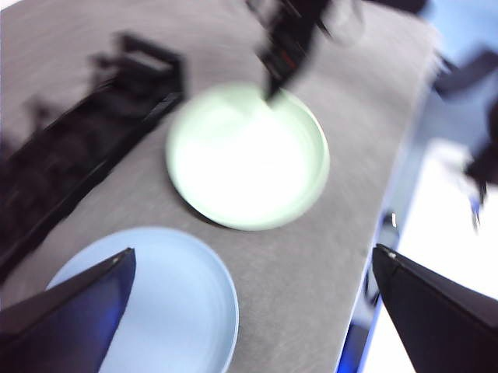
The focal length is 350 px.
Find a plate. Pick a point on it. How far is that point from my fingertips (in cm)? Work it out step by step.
Where the fingertips would meet: pixel (254, 258), depth ≈ 13.3 cm
Plate: pixel (247, 161), depth ≈ 50.3 cm
Ahead = object depth - fingertip depth = 50.3 - 13.3 = 37.0 cm
Right of the fingertips ≈ -1.0 cm
Down from the fingertips ≈ -6.4 cm
Distance = sqrt(ahead^2 + right^2 + down^2) = sqrt(37.0^2 + (-1.0)^2 + (-6.4)^2) = 37.6 cm
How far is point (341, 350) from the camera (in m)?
0.370
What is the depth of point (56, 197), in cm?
42.3
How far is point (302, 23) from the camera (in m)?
0.393
